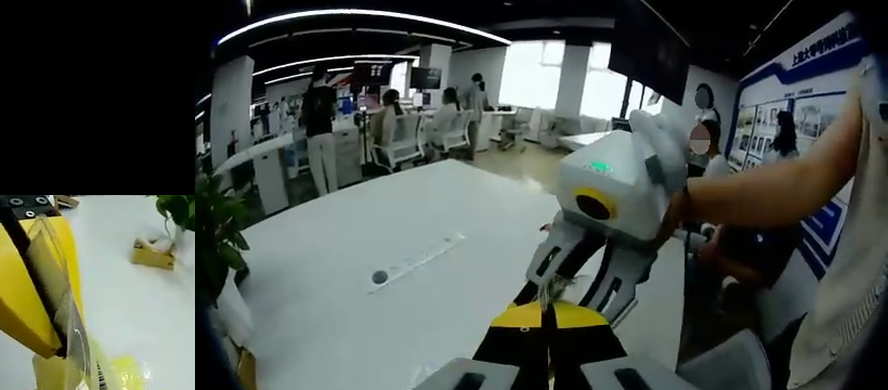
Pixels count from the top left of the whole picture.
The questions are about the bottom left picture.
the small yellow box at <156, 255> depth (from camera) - 0.591 m
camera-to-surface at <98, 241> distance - 0.781 m
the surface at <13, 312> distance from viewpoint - 0.055 m
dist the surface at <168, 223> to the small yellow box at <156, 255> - 0.510 m
